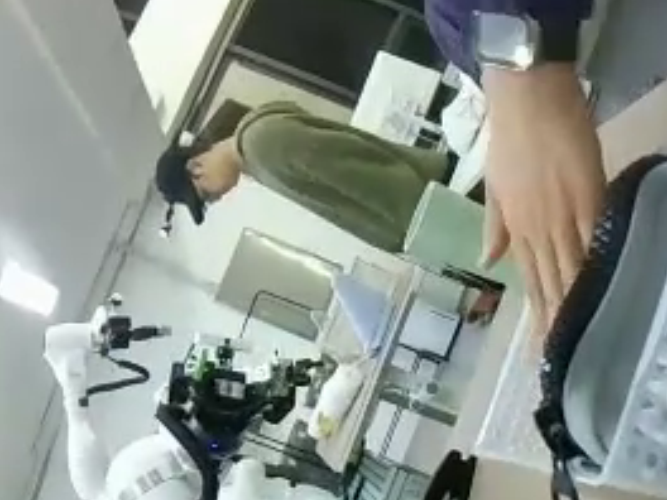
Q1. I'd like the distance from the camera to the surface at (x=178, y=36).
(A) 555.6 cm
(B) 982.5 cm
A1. A

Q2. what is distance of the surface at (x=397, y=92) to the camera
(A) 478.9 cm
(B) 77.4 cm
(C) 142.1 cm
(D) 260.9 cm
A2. A

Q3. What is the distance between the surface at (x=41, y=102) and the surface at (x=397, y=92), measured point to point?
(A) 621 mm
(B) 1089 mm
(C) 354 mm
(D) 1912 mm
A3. D

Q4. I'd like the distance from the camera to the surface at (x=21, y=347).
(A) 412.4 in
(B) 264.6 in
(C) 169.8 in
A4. C

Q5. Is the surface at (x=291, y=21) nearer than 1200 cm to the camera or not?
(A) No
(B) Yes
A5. B

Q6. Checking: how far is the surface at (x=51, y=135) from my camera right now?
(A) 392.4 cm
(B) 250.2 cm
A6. A

